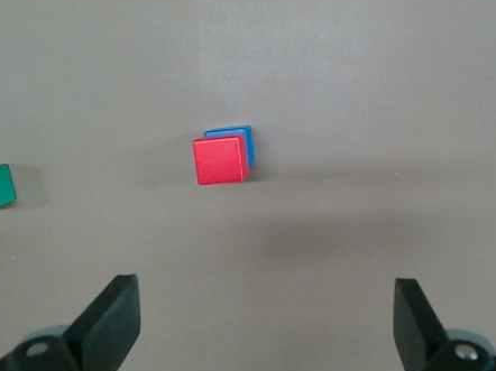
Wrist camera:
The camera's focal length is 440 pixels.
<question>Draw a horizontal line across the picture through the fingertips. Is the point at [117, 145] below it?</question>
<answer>No.</answer>
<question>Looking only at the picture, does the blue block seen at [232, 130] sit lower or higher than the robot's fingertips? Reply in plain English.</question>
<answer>The blue block seen at [232, 130] is higher in the picture.</answer>
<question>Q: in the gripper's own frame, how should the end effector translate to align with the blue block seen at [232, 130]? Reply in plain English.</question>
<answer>Correction is 2.5in to the left and 0.7in up.</answer>
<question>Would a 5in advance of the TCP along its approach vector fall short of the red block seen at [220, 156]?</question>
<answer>Yes.</answer>
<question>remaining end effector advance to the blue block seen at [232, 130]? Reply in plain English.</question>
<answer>Close to 13.9in.</answer>
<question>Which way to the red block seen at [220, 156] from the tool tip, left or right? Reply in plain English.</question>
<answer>For the red block seen at [220, 156], it's left.</answer>
